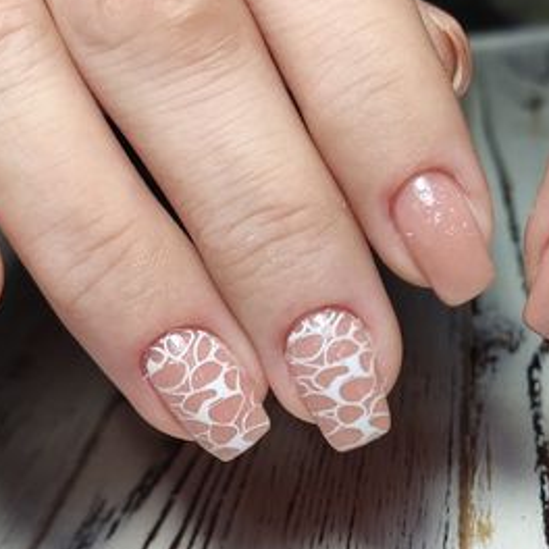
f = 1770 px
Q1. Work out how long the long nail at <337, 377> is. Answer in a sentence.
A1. Tip to tip, the long nail at <337, 377> measures about 14 mm.

